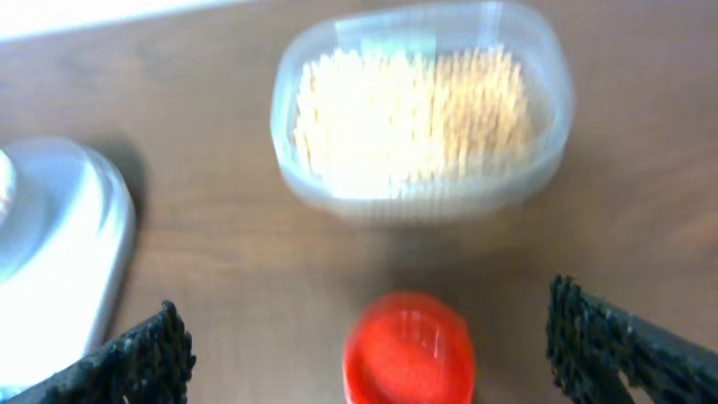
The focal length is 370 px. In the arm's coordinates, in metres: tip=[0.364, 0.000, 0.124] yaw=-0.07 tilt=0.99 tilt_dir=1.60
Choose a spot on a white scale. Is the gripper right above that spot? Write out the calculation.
White scale: at (65, 202)
Where the gripper would land: (383, 375)
Gap right in the picture ≈ -0.212 m
Gap up in the picture ≈ 0.105 m
Picture right, in the arm's axes = (cos(yaw), sin(yaw)) = (cos(-0.07), sin(-0.07)) = (0.998, -0.070)
Picture up, in the arm's axes = (-sin(yaw), cos(yaw)) = (0.070, 0.998)
Move = gap right × picture right + gap up × picture up = -0.212 × (0.998, -0.070) + 0.105 × (0.070, 0.998) = (-0.204, 0.120) m
New position = tip + move = (0.364, 0.000) + (-0.204, 0.120) = (0.160, 0.120) m
Distance to move = √((-0.204)² + 0.120²) = 0.237 m
Lined up (within 0.02 m)? 0.237 ≥ 0.02, so no
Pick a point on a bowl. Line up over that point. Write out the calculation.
Bowl: at (375, 167)
Where the gripper would land: (383, 375)
Gap right in the picture ≈ 0.001 m
Gap up in the picture ≈ 0.095 m
Picture right, in the arm's axes = (cos(yaw), sin(yaw)) = (cos(-0.07), sin(-0.07)) = (0.998, -0.070)
Picture up, in the arm's axes = (-sin(yaw), cos(yaw)) = (0.070, 0.998)
Move = gap right × picture right + gap up × picture up = 0.001 × (0.998, -0.070) + 0.095 × (0.070, 0.998) = (0.008, 0.095) m
New position = tip + move = (0.364, 0.000) + (0.008, 0.095) = (0.372, 0.095) m
Distance to move = √(0.008² + 0.095²) = 0.095 m
Lined up before the move (within 0.02 m)? 0.095 ≥ 0.02, so no
